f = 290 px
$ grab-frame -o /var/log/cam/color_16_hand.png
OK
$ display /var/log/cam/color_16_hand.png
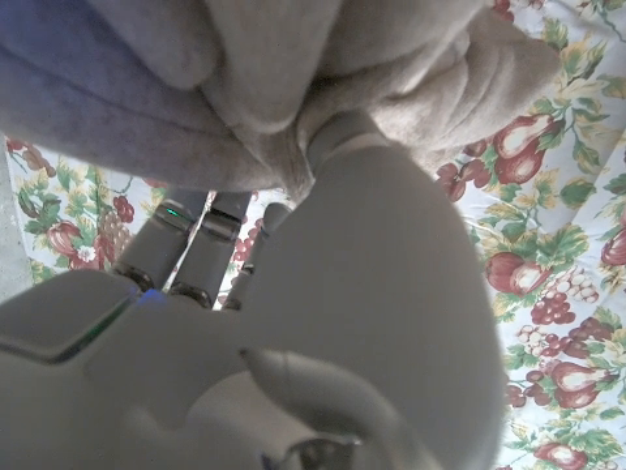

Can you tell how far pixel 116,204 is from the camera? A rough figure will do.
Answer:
46 cm
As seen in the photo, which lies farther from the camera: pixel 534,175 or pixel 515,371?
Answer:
pixel 515,371
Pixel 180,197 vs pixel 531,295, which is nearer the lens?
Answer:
pixel 180,197
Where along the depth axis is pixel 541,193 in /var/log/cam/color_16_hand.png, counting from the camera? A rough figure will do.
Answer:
45 cm
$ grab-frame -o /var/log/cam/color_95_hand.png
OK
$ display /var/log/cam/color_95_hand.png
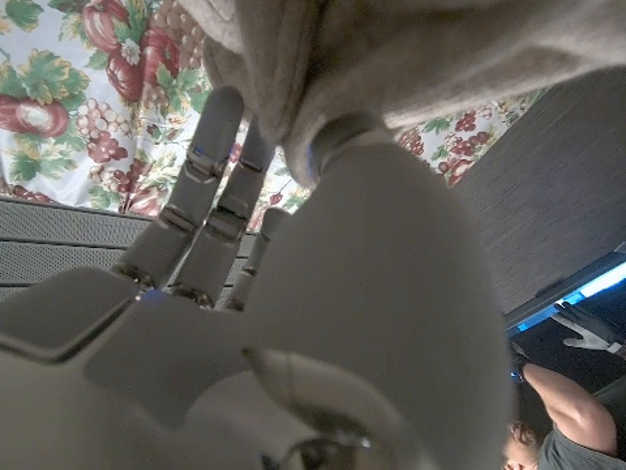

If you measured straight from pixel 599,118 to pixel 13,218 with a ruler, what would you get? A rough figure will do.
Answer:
279 cm
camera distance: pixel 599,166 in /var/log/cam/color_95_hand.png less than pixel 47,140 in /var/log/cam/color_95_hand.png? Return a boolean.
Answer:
false
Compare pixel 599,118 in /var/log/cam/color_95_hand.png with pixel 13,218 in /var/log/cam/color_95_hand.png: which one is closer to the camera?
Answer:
pixel 13,218 in /var/log/cam/color_95_hand.png
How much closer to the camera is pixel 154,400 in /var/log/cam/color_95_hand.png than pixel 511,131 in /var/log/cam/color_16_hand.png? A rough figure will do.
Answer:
39 cm
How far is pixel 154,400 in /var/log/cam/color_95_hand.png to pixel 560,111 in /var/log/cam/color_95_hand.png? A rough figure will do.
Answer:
225 cm
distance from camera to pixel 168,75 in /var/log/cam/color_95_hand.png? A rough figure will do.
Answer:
44 cm
